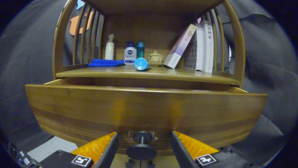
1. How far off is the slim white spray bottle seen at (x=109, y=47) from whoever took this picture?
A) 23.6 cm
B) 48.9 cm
B) 48.9 cm
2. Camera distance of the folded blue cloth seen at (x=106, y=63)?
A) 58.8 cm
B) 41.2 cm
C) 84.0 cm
B) 41.2 cm
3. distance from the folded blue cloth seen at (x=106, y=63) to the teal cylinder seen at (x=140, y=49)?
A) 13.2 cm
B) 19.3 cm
B) 19.3 cm
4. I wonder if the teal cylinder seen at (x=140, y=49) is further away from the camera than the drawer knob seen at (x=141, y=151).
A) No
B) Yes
B) Yes
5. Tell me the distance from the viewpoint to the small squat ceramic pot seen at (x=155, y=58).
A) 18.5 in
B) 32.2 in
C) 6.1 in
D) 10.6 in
A) 18.5 in
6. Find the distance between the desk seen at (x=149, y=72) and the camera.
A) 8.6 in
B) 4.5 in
A) 8.6 in
